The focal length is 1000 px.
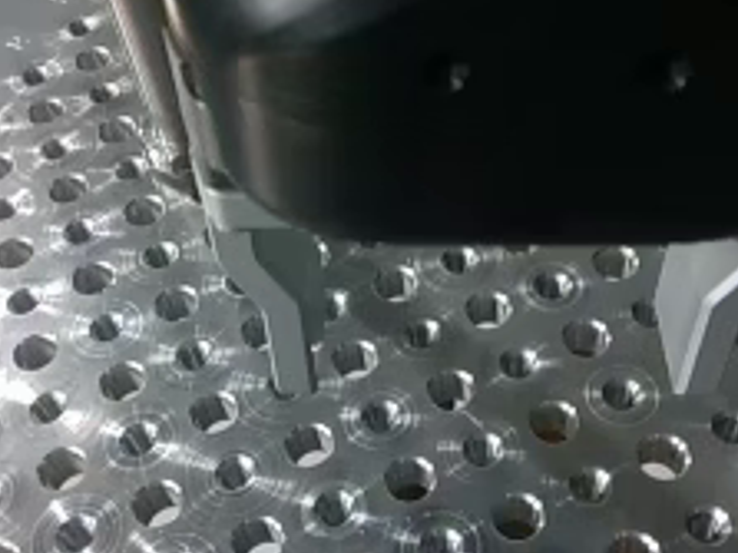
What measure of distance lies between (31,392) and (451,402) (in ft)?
0.27

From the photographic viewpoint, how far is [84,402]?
0.19 m

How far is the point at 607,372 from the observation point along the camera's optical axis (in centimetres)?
18.6

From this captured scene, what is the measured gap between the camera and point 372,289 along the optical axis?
0.668ft

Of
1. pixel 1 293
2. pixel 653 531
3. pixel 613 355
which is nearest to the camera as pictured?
pixel 653 531

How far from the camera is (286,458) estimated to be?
0.18 meters

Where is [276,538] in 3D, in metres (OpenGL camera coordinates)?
(-0.016, -0.045, -0.174)

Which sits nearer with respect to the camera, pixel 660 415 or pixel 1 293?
pixel 660 415

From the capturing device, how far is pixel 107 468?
18.5 centimetres

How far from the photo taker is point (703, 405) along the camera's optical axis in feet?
0.59

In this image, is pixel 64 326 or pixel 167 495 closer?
pixel 167 495

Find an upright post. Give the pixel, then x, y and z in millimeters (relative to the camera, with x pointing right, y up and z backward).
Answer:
[127,18], at (-47, 50, -203)

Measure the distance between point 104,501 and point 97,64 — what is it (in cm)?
12.5

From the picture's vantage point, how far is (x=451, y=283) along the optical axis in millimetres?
203

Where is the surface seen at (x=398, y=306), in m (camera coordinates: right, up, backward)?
(0.006, -0.006, -0.201)

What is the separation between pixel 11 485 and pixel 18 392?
0.02m

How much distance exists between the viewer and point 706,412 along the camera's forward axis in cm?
17.8

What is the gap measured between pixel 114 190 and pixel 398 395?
86 millimetres
